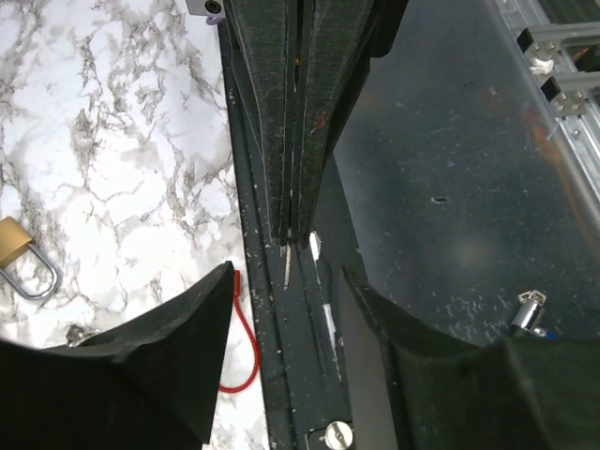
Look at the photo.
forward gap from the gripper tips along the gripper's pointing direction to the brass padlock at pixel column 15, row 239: 7.5 inches.
